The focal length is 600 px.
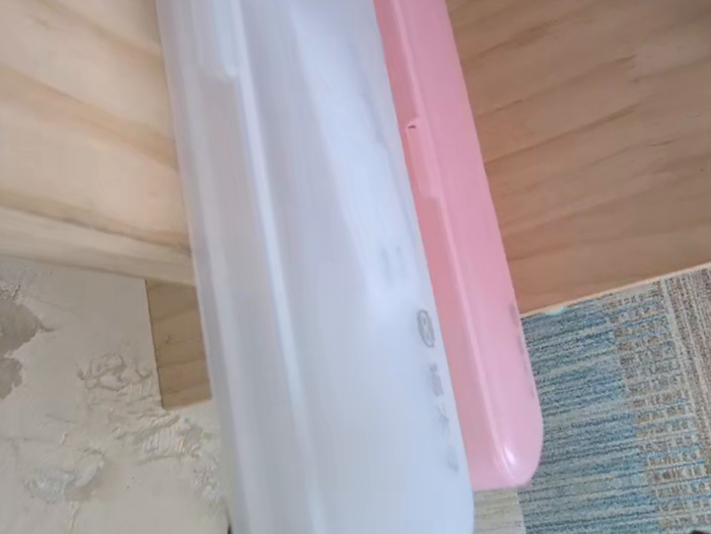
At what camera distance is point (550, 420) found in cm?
67.6

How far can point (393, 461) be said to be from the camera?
0.363ft

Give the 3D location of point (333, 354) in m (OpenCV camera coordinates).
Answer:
(-0.004, 0.015, 0.103)

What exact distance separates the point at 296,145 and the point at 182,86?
0.022 m

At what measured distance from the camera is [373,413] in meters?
0.109

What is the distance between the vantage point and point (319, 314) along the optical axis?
10.4cm

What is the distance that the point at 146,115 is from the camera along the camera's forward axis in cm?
10.3

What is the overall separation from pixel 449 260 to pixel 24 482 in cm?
22.8

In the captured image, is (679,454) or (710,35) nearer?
(710,35)

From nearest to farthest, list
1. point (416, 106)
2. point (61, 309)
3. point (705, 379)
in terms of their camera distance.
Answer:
1. point (416, 106)
2. point (61, 309)
3. point (705, 379)

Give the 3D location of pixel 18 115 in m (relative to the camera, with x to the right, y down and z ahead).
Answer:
(-0.044, -0.018, 0.082)

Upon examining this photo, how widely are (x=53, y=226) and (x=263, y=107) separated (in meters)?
0.041

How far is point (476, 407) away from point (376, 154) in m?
0.090

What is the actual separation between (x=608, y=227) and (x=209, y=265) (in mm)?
213

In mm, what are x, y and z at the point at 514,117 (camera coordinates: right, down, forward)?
(77, -66, 291)

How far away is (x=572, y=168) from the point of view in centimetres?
27.5

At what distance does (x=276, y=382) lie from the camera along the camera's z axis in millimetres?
97

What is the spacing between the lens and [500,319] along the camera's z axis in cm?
22.8

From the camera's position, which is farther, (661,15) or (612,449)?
(612,449)

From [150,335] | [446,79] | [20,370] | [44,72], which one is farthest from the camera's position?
[150,335]

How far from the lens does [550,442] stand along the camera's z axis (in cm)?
67.2

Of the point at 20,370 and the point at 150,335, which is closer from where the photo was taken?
the point at 20,370

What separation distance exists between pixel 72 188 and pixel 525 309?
231 mm
